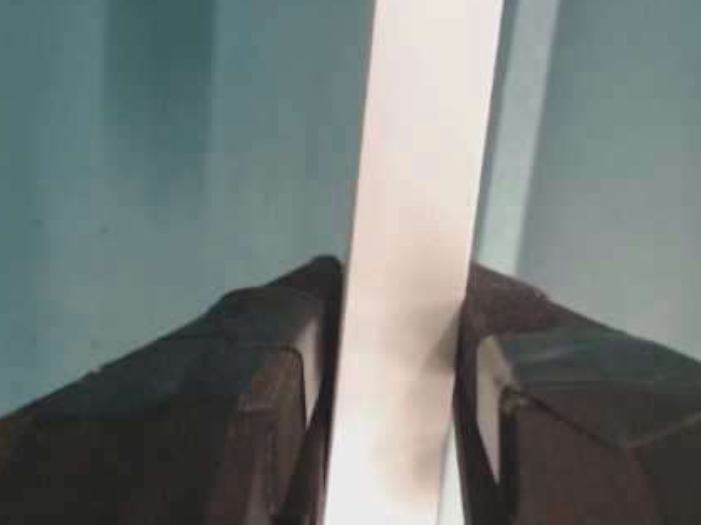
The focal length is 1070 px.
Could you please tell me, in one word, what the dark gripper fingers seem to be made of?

Plastic

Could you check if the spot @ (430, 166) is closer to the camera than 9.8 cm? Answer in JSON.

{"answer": false}

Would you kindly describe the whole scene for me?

Two dark gripper fingers reach in from the lower left and lower right, on either side of a long, pale, straight-edged object. The object runs from the top to the bottom of the view at a slight tilt. Behind it is a blurry blue-green background with a darker patch at the upper left and a lighter strip to the right of the object.

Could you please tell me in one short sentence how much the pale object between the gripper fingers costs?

I'm afraid the photo can't tell me its price.

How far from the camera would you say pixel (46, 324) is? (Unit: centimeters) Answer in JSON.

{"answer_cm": 33.8}

